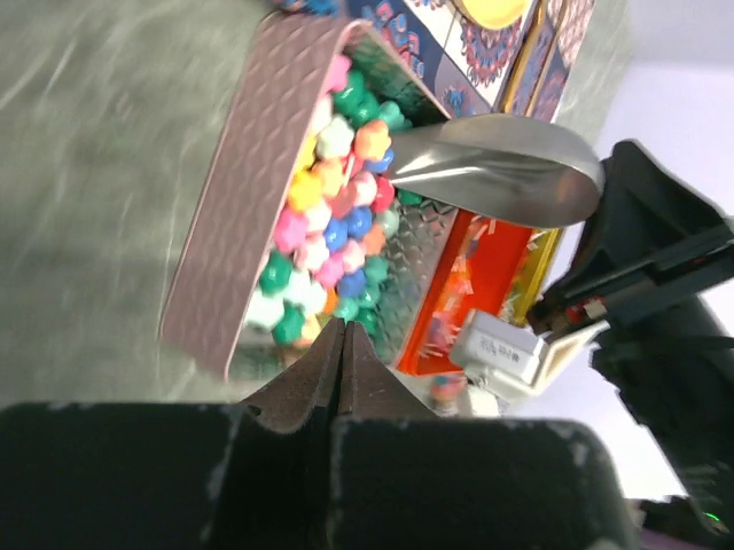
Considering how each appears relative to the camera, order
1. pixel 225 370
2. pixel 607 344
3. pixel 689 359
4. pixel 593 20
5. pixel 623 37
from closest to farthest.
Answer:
1. pixel 225 370
2. pixel 689 359
3. pixel 607 344
4. pixel 593 20
5. pixel 623 37

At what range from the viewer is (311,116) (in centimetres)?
18.2

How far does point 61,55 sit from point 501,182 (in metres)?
0.255

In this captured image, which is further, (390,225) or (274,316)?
(390,225)

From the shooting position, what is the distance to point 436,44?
1.040 feet

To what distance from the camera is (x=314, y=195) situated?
0.248 metres

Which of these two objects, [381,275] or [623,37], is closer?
[381,275]

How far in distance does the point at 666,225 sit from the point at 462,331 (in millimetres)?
129

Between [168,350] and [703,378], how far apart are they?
0.863 ft

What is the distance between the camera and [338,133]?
0.247 m

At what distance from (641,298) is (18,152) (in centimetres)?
26.8

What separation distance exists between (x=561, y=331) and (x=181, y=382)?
20.2 cm

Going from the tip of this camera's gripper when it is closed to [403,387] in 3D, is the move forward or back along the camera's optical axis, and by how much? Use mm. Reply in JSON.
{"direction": "back", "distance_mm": 59}

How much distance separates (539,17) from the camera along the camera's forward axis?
43.2 centimetres

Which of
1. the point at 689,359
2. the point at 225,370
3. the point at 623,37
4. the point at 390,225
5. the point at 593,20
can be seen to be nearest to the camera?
the point at 225,370

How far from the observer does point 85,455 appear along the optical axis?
31mm

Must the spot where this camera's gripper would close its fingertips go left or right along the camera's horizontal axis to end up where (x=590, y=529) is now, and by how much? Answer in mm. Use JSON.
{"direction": "right", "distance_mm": 20}

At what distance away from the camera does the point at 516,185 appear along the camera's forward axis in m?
0.307

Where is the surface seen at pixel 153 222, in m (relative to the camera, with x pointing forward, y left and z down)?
(0.198, 0.094, -0.024)

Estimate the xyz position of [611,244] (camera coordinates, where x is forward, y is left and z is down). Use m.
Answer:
(0.245, -0.135, -0.018)

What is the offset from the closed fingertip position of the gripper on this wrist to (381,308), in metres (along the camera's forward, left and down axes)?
(0.195, -0.018, 0.006)

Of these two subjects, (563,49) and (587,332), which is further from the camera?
(563,49)

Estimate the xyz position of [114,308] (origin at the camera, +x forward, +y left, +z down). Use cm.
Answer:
(19.7, 11.1, 1.4)

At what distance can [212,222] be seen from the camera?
203 millimetres

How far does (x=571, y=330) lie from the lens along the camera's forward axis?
22.4 cm

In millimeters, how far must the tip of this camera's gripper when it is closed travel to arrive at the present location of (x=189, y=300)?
96

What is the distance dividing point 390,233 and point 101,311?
197mm
